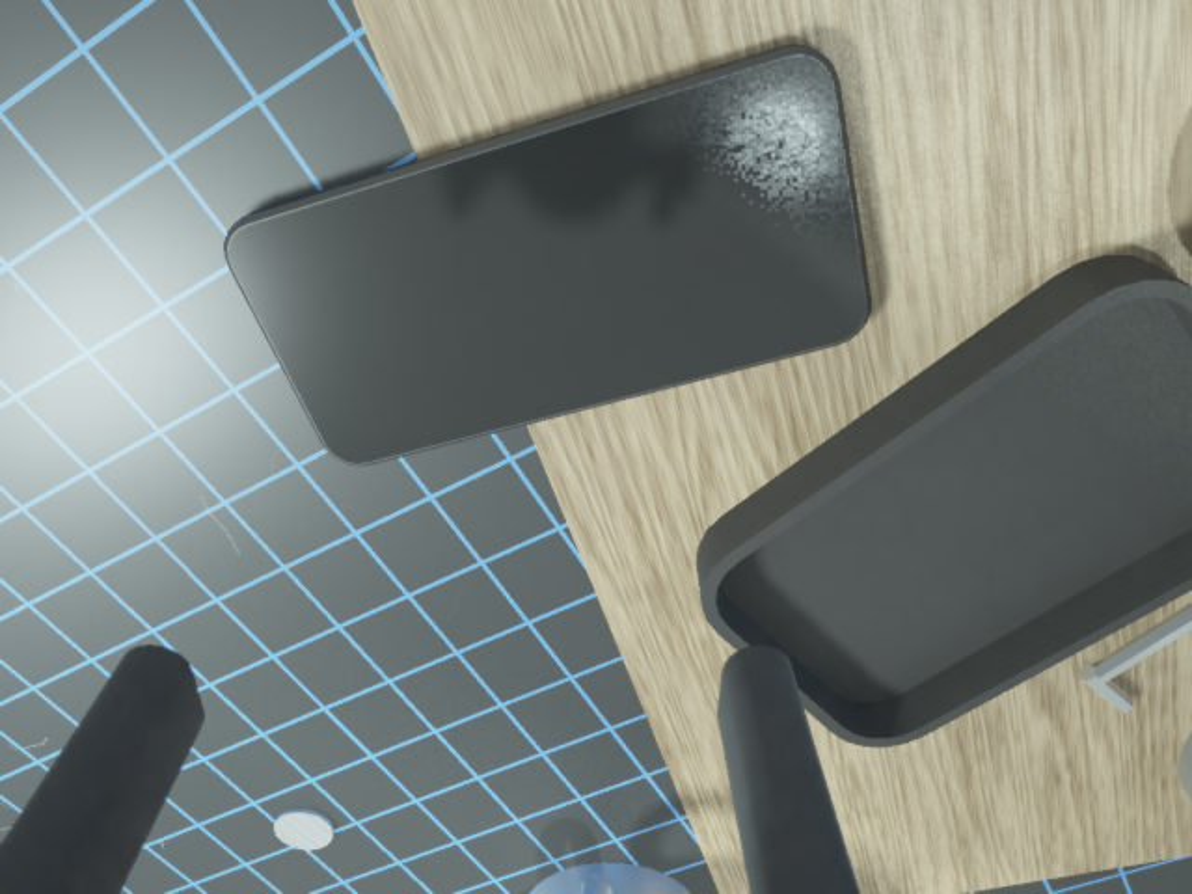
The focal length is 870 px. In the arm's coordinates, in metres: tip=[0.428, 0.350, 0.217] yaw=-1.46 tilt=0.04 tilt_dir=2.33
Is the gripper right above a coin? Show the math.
Coin: pixel (304, 829)
Where the gripper would land: (533, 328)
Error right in the picture ≈ -0.095 m
Error up in the picture ≈ -0.216 m
Picture right, in the arm's axes = (cos(yaw), sin(yaw)) = (cos(-1.46), sin(-1.46)) = (0.111, -0.994)
Picture up, in the arm's axes = (-sin(yaw), cos(yaw)) = (0.994, 0.111)
Move = error right × picture right + error up × picture up = -0.095 × (0.111, -0.994) + (-0.216) × (0.994, 0.111) = (-0.225, 0.070) m
New position = tip + move = (0.428, 0.350) + (-0.225, 0.070) = (0.203, 0.420) m
Distance to move = √((-0.225)² + 0.070²) = 0.236 m
Lined up (within 0.02 m)? 0.236 ≥ 0.02, so no
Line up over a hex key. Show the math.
Hex key: pixel (1131, 656)
Where the gripper would land: (533, 328)
Error right in the picture ≈ 0.192 m
Error up in the picture ≈ -0.112 m
Picture right, in the arm's axes = (cos(yaw), sin(yaw)) = (cos(-1.46), sin(-1.46)) = (0.111, -0.994)
Picture up, in the arm's axes = (-sin(yaw), cos(yaw)) = (0.994, 0.111)
Move = error right × picture right + error up × picture up = 0.192 × (0.111, -0.994) + (-0.112) × (0.994, 0.111) = (-0.090, -0.203) m
New position = tip + move = (0.428, 0.350) + (-0.090, -0.203) = (0.338, 0.147) m
Distance to move = √((-0.090)² + (-0.203)²) = 0.222 m
Already lined up (within 0.02 m)? 0.222 ≥ 0.02, so no
